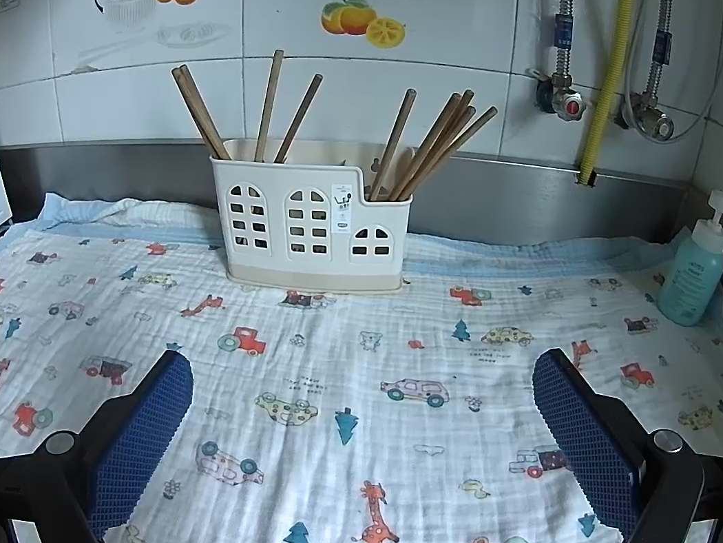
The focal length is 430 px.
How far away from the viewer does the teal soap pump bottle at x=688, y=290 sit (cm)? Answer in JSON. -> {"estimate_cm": 37.9}
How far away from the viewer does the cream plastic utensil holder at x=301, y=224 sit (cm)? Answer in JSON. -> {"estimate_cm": 40.6}
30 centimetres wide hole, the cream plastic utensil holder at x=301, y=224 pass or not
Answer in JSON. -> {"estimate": true}
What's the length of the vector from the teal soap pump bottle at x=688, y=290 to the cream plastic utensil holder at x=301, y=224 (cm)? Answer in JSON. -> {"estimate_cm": 44.3}
